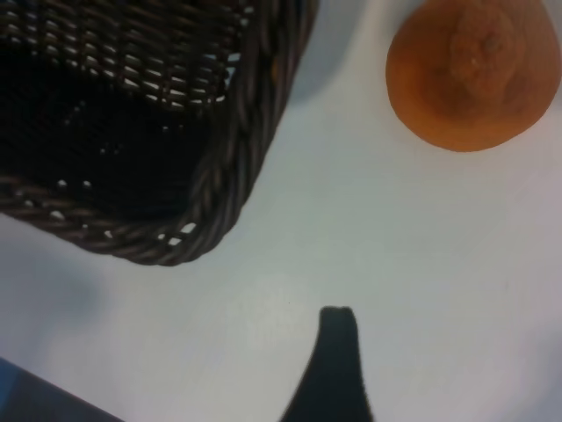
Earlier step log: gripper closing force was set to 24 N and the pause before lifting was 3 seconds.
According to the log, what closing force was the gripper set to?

The gripper's closing force was set to 24 N.

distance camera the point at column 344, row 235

about 27.6 centimeters

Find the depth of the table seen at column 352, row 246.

about 27.6 centimeters

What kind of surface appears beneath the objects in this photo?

A plain, pale tabletop

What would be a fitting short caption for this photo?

Woven basket and round orange object

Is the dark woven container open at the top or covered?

Open at the top

